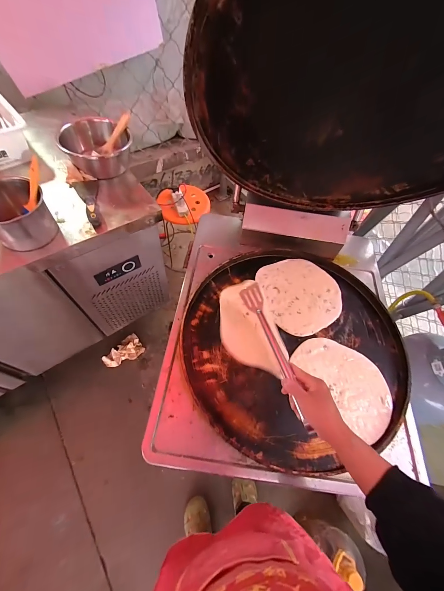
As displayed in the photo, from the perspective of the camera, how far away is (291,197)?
708 mm

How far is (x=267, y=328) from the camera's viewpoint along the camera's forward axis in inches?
19.60

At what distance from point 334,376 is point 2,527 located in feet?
4.594

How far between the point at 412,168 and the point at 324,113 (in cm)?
22.9

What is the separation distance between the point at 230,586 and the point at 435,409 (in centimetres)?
91.8

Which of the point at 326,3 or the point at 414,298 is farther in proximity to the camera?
the point at 414,298

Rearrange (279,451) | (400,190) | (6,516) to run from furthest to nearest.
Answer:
(6,516) → (400,190) → (279,451)

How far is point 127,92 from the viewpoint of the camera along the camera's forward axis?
1.142 m

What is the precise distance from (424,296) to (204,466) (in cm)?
101.5

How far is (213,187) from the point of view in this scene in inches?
73.65

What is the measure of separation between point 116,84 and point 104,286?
3.031 feet

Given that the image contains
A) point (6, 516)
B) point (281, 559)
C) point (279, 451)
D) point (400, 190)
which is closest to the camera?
point (281, 559)

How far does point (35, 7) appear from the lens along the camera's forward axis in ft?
2.774

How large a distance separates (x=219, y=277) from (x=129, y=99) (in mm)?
1064

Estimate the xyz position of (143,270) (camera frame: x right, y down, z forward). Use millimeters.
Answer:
(-303, -96, 962)

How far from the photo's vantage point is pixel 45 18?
2.873 feet

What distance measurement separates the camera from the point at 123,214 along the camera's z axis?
0.741 m

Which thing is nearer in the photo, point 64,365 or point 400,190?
point 400,190

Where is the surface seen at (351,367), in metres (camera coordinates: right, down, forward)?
(0.328, 0.184, 0.631)

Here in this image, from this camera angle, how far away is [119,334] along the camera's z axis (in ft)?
4.437

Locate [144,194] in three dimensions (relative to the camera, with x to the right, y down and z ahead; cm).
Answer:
(-24.7, -32.1, 79.0)

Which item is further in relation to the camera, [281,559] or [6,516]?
[6,516]

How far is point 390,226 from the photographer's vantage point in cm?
110.4
